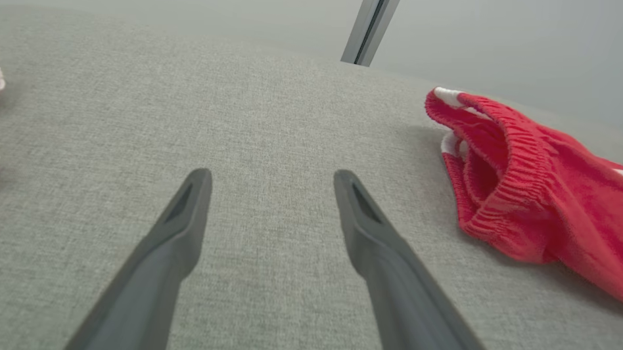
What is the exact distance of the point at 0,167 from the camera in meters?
0.15

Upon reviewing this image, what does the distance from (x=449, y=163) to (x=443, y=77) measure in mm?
533

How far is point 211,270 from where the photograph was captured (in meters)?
0.14

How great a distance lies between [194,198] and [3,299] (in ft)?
0.32

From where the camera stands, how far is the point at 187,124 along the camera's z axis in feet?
0.67

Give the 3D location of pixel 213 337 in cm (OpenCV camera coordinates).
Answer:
(-3.8, 6.3, 12.5)

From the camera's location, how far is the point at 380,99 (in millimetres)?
305

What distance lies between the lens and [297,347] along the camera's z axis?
132 mm

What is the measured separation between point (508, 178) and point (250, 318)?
0.14 metres

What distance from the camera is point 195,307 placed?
13.0 cm

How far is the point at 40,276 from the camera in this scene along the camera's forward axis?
121 millimetres

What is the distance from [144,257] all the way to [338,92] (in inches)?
9.78

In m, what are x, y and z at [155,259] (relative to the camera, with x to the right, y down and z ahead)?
(-0.035, 0.019, 0.070)

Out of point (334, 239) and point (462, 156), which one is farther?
point (462, 156)

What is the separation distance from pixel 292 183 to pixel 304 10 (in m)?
0.50

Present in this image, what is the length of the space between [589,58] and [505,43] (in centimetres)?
18.9

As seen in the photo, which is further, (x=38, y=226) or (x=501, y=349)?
(x=501, y=349)

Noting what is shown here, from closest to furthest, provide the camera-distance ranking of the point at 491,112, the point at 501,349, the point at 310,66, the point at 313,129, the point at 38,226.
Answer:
1. the point at 38,226
2. the point at 501,349
3. the point at 491,112
4. the point at 313,129
5. the point at 310,66

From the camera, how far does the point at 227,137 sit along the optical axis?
205mm

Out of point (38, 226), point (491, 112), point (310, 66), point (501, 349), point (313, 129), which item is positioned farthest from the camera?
point (310, 66)

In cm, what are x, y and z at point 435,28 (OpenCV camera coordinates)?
(23.9, -28.4, 62.8)

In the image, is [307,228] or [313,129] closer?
[307,228]

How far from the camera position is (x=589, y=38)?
64.7cm
